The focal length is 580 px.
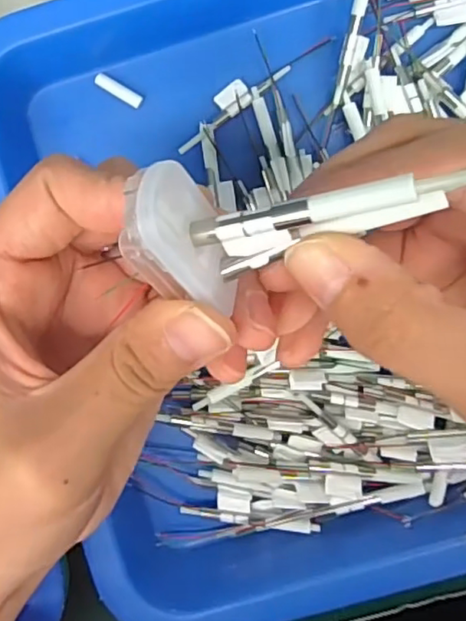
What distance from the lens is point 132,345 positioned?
130mm

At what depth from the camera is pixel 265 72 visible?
244mm

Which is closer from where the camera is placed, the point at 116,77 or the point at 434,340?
the point at 434,340

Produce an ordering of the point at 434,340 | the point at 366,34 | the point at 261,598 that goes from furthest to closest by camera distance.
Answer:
the point at 261,598 > the point at 366,34 > the point at 434,340

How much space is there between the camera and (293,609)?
263 millimetres

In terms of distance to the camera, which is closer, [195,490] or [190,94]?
[190,94]

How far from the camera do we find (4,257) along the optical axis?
135mm

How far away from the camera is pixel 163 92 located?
24.3cm

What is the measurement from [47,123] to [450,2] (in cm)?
18.0

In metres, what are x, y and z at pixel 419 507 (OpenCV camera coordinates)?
(0.076, 0.080, 0.271)

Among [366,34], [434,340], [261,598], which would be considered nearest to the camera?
[434,340]

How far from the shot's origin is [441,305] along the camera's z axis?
0.122m

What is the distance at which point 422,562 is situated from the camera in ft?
0.857

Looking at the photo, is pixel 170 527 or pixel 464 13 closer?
pixel 464 13

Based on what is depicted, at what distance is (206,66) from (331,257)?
0.156 meters

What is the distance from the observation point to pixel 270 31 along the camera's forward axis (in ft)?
0.790

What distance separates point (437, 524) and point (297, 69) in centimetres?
19.8

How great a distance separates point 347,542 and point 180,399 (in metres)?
0.091

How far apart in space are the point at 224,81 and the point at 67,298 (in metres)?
0.136

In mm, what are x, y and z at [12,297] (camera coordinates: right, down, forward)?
(-54, -3, 139)

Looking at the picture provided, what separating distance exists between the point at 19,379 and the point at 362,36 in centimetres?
19.3

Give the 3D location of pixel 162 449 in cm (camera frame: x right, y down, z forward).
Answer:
(-3.3, 6.1, 27.3)

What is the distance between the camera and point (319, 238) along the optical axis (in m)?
0.122
